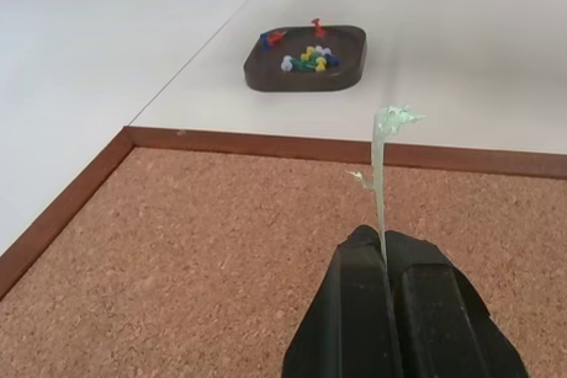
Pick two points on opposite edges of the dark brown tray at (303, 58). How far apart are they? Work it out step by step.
True size ≈ 9.3 cm
Endpoints: (246, 60), (363, 57)
Size in pixels = √((363 − 246)² + (60 − 57)²) = 117 px
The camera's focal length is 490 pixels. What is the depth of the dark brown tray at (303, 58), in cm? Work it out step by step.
Depth = focal length × true size / size in pixels = 490 × 9.3 / 117 = 38.9 cm
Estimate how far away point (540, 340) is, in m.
0.176
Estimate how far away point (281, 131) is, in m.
0.319
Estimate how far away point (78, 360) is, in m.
0.186
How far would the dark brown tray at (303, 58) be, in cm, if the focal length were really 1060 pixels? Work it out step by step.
Depth = focal length × true size / size in pixels = 1060 × 9.3 / 117 = 84.3 cm
